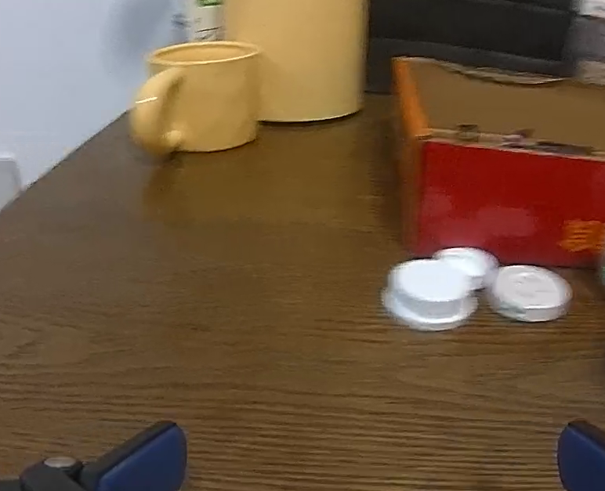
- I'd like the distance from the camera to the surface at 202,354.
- Measured from the camera, the surface at 202,354 is 254 mm away.
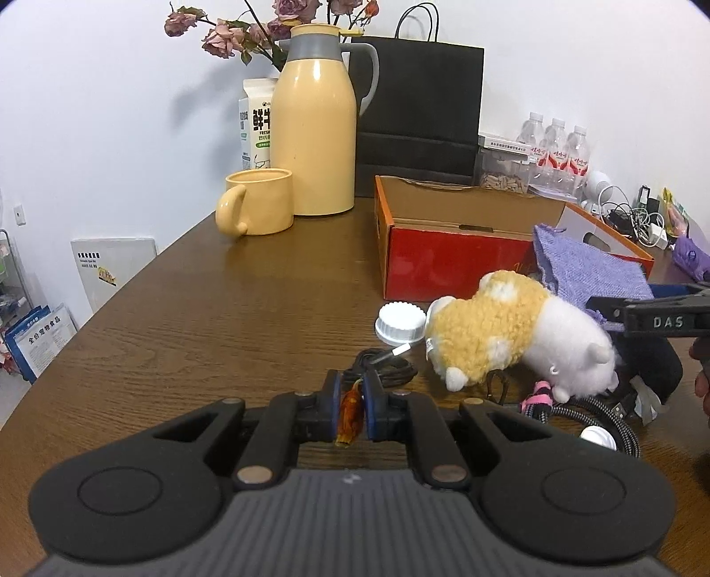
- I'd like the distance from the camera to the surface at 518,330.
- Measured from the camera, the surface at 518,330 is 192 mm away.
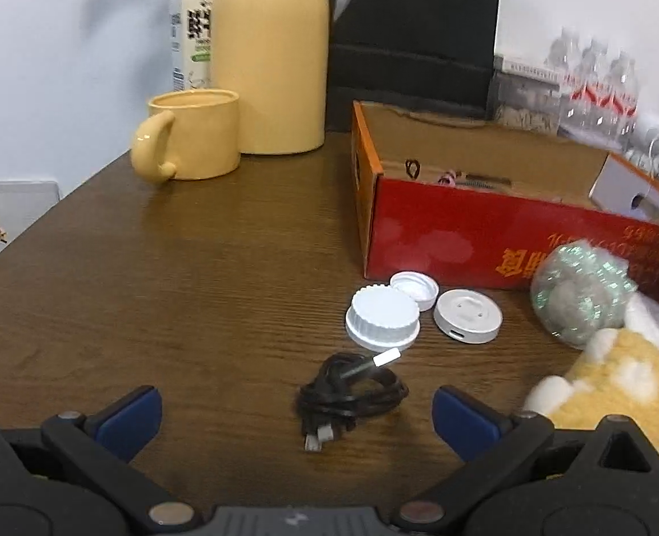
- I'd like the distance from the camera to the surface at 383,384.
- Measured from the camera, the surface at 383,384 is 186 mm away.
